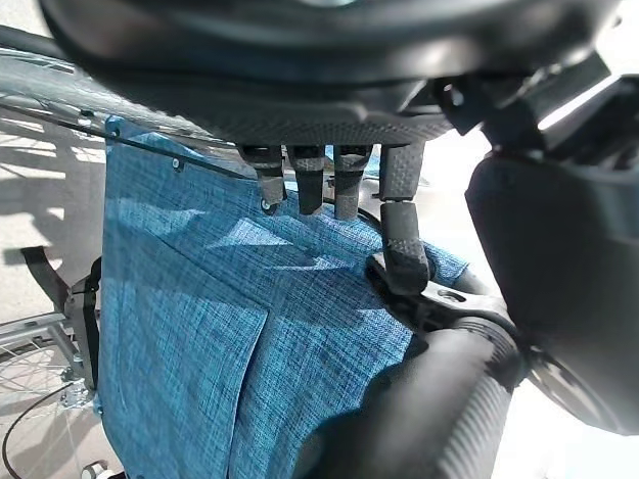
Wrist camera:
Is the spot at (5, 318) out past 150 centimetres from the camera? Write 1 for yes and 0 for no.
0

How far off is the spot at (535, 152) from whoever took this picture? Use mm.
53 millimetres or so.

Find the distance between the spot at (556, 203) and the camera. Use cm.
Roughly 5.1 centimetres.

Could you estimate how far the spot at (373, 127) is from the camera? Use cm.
Estimated at 7.4 centimetres.

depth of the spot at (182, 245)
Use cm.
The spot at (182, 245) sits about 30.6 centimetres away.

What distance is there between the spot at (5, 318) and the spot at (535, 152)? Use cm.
That's roughly 87.7 centimetres.

